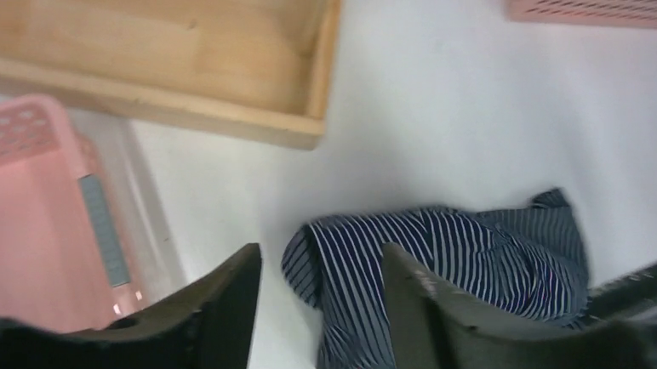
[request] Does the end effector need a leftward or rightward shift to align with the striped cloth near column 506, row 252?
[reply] right
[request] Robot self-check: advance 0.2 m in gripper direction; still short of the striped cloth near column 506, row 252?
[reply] no
